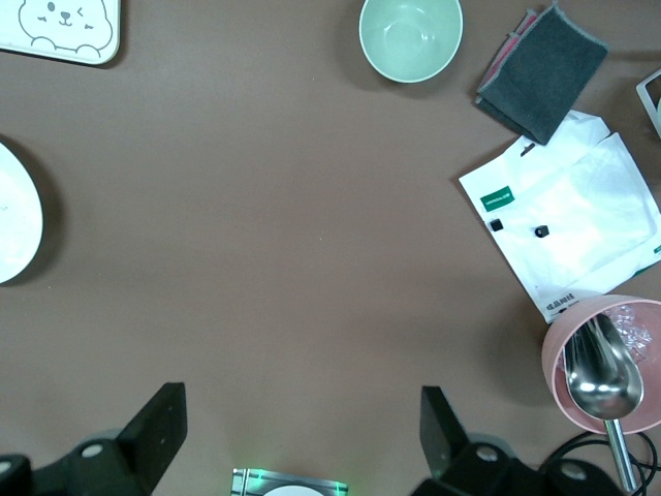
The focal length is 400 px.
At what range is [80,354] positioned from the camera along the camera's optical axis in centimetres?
61.4

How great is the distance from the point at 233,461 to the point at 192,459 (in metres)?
0.069

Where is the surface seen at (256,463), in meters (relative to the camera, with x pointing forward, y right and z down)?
(0.661, -0.127, 0.356)

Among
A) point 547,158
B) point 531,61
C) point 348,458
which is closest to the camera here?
point 531,61

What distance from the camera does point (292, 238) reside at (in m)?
0.570

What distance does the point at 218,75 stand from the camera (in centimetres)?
51.9

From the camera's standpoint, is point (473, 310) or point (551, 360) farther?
point (473, 310)

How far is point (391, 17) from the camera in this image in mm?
492

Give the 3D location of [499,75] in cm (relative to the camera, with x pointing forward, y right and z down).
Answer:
(50.4, 21.1, -22.1)

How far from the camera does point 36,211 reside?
0.536 meters

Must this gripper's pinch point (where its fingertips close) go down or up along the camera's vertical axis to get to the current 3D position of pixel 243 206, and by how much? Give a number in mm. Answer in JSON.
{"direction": "up", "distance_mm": 121}

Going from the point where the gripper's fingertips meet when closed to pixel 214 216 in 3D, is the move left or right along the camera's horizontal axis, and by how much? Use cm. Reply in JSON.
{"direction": "left", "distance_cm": 15.7}

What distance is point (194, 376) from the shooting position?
2.044 feet

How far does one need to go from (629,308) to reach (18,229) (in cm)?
86.8

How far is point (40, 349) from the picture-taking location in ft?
2.009

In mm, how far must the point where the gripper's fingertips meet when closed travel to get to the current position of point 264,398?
509

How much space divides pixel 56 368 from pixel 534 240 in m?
0.749

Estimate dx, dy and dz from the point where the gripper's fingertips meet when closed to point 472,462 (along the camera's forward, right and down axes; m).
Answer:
(-0.063, 0.046, -0.005)

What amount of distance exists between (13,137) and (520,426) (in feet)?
2.835

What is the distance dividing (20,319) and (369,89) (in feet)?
2.021

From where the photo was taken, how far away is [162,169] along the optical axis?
0.548m

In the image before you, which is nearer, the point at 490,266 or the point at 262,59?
the point at 262,59

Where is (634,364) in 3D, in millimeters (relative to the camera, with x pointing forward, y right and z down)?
(536, 409, 155)

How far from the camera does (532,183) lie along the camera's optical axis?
0.546 metres

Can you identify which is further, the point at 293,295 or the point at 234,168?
the point at 293,295

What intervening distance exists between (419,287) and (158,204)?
392mm

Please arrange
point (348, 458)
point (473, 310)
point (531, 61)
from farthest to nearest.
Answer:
point (348, 458)
point (473, 310)
point (531, 61)
